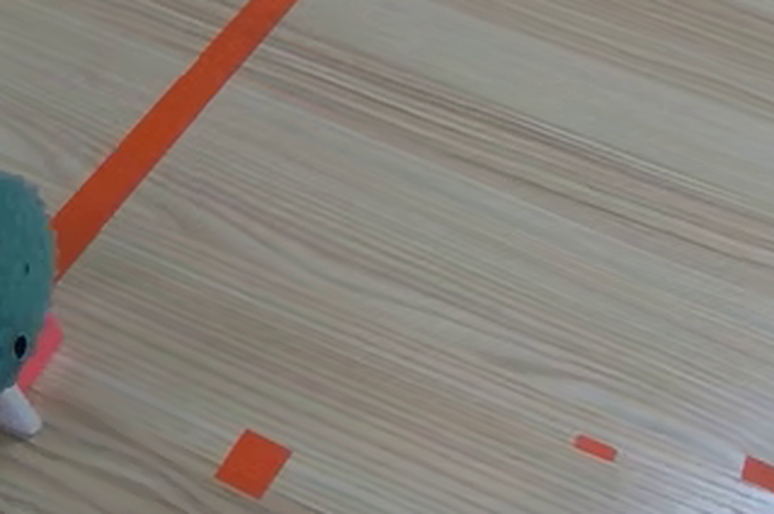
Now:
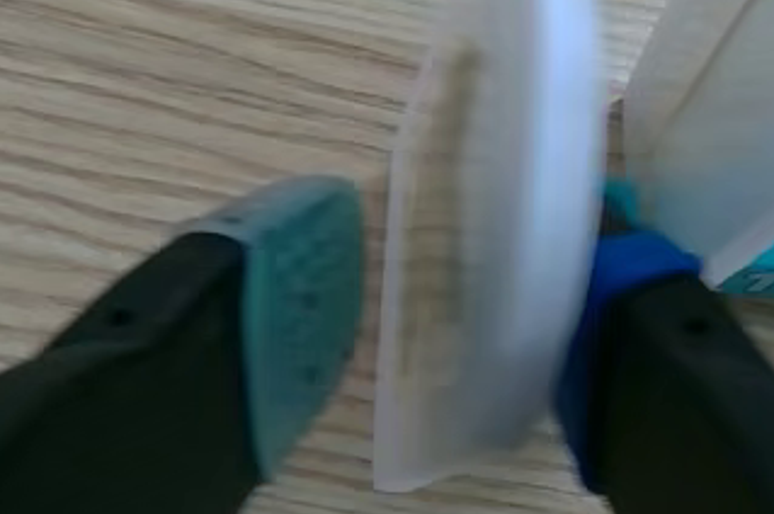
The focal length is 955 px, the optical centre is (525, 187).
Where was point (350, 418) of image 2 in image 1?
out of view
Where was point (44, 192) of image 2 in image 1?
out of view
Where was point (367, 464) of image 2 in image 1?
out of view
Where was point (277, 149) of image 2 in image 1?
out of view
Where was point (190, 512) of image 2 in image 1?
on the gripper
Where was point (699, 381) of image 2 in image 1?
on the gripper
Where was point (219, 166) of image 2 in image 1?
out of view
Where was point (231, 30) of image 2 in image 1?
out of view
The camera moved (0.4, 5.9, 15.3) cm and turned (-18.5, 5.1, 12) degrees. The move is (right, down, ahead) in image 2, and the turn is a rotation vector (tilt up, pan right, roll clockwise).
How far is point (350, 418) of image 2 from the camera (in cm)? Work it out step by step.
In image 1: out of view, so can't triangulate
Depth ≈ 15.3 cm
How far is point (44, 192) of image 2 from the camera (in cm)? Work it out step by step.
In image 1: out of view, so can't triangulate
Depth ≈ 16.0 cm
